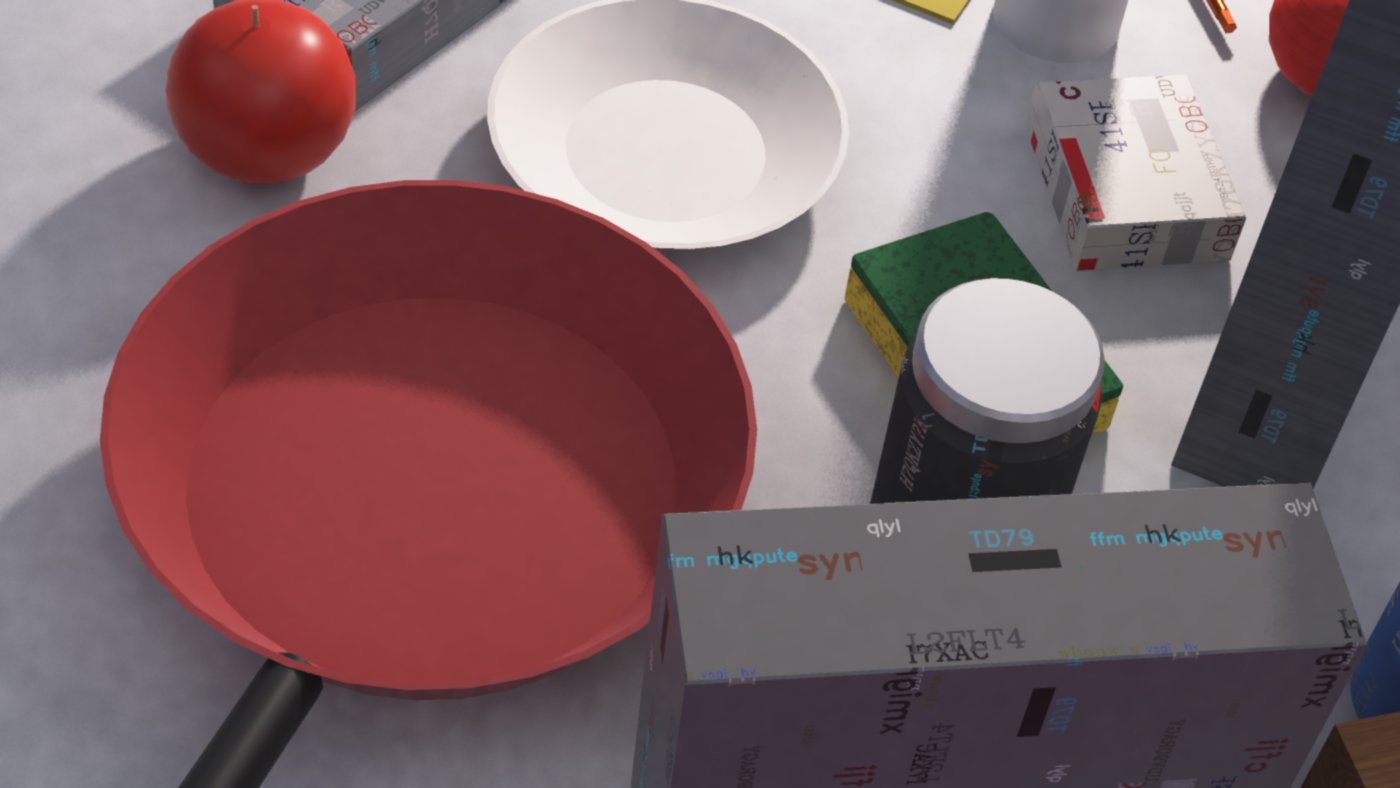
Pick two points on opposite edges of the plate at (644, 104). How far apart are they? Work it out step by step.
Real size ≈ 15.3 cm
Endpoints: (514, 48), (829, 185)
Size in the image = √((829 − 514)² + (185 − 48)²) = 344 px
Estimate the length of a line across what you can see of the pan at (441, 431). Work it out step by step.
Real size ≈ 23.8 cm
Endpoints: (135, 549), (723, 323)
Size in the image = √((723 − 135)² + (549 − 323)²) = 630 px
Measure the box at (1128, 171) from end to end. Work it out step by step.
Real size ≈ 7.7 cm
Endpoints: (1043, 177), (1224, 165)
Size in the image = √((1224 − 1043)² + (177 − 165)²) = 181 px
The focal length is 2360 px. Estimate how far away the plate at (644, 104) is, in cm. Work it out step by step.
Depth = focal length × real size / size in the image = 2360 × 15.3 / 344 = 105.0 cm
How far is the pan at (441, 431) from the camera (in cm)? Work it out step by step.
Depth = focal length × real size / size in the image = 2360 × 23.8 / 630 = 89.2 cm
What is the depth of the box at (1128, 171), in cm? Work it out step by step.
Depth = focal length × real size / size in the image = 2360 × 7.7 / 181 = 100.4 cm
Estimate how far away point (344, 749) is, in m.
0.830
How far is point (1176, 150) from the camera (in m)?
1.017
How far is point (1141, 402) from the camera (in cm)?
96.2
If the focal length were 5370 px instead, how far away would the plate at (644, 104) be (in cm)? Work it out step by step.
Depth = focal length × real size / size in the image = 5370 × 15.3 / 344 = 238.8 cm
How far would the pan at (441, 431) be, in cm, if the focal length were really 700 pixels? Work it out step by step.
Depth = focal length × real size / size in the image = 700 × 23.8 / 630 = 26.4 cm
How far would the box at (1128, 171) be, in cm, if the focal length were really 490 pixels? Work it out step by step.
Depth = focal length × real size / size in the image = 490 × 7.7 / 181 = 20.8 cm
